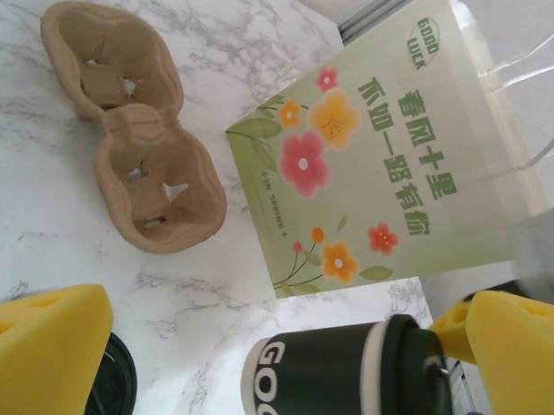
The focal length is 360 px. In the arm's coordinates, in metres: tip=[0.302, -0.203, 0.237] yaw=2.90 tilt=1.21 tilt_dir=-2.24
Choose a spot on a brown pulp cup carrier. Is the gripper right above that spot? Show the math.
Brown pulp cup carrier: pixel (102, 49)
Where the gripper would land: (37, 349)
Error right in the image ≈ -0.032 m (as if seen from straight overhead; perspective puts the point's pixel right of the landing spot)
Error up in the image ≈ 0.240 m
Image right, in the arm's axes = (cos(yaw), sin(yaw)) = (cos(2.90), sin(2.90)) = (-0.971, 0.239)
Image up, in the arm's axes = (-sin(yaw), cos(yaw)) = (-0.239, -0.971)
Move = error right * image right + error up * image up = -0.032 * (-0.971, 0.239) + 0.240 * (-0.239, -0.971) = (-0.026, -0.241) m
Target = tip + move = (0.302, -0.203) + (-0.026, -0.241) = (0.276, -0.444) m
Length of the move = sqrt((-0.026)^2 + (-0.241)^2) = 0.242 m
Lined up (within 0.02 m)? 0.242 >= 0.02, so no
